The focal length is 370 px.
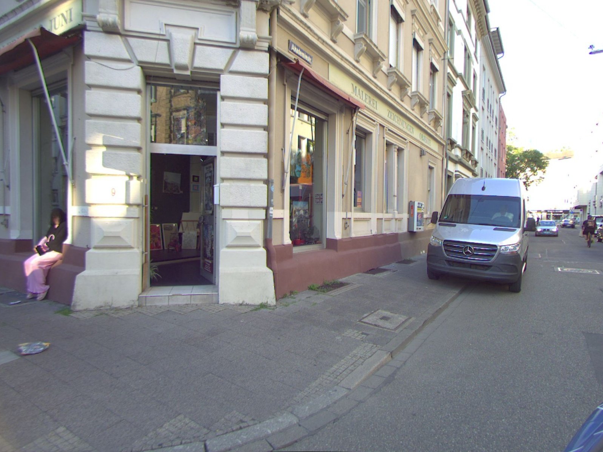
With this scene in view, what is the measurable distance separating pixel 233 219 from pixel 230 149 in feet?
3.42

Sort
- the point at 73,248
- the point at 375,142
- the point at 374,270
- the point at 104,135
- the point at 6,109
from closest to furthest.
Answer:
the point at 104,135 < the point at 73,248 < the point at 6,109 < the point at 374,270 < the point at 375,142

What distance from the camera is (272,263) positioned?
6.19 m

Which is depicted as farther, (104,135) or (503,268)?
(503,268)

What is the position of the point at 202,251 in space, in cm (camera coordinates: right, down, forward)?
(-189, 47, 724)

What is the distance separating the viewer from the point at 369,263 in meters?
9.59

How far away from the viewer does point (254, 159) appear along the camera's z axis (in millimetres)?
5947

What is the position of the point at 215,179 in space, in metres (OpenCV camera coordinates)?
(-1.44, -0.75, 6.33)

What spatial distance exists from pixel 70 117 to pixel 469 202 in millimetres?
9099

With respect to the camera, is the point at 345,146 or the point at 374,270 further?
the point at 374,270

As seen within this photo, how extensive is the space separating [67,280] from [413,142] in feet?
36.4

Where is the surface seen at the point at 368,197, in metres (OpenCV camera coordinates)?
(1.85, -0.77, 10.34)

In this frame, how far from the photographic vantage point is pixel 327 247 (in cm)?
847

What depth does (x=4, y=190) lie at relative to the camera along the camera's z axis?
739cm

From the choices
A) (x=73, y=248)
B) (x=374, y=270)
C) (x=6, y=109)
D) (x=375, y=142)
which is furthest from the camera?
(x=375, y=142)

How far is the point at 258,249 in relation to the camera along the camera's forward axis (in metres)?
6.02

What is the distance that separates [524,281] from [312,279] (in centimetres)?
575

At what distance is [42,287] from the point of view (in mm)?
6013

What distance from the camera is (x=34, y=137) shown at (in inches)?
286

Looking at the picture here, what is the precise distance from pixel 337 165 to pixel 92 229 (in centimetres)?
501

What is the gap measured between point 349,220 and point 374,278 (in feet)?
4.89

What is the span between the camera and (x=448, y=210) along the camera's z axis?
1012 centimetres

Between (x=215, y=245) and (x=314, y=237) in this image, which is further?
(x=314, y=237)
